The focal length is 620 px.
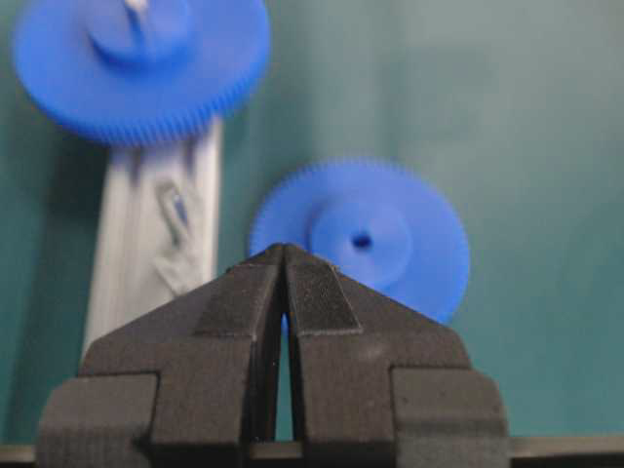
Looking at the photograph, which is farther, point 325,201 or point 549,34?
point 549,34

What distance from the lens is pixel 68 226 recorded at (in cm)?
37.0

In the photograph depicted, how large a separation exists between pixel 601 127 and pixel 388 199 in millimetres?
164

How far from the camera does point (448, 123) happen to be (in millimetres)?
409

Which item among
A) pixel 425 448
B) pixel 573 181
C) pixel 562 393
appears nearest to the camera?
pixel 425 448

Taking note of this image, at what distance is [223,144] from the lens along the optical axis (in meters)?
0.395

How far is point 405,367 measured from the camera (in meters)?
0.090

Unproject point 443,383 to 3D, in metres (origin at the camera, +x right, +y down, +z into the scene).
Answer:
(0.020, 0.022, 0.089)

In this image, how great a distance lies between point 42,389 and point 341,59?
282 millimetres

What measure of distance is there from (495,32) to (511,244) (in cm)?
17.0

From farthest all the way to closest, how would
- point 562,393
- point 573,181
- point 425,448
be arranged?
point 573,181, point 562,393, point 425,448

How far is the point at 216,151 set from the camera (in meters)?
0.370

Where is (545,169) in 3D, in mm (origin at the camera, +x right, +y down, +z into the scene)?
(155, -39, 393)

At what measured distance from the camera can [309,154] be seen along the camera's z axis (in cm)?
39.6

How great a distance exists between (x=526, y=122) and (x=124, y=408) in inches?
14.92

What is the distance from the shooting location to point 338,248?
0.342m

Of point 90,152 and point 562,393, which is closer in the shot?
point 562,393

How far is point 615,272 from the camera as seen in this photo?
1.187 feet

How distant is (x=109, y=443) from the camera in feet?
0.265

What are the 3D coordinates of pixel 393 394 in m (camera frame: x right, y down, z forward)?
(0.013, 0.024, 0.089)

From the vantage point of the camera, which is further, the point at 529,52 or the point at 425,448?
the point at 529,52

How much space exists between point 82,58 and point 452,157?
0.233 metres

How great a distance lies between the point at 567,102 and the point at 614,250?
0.361 ft
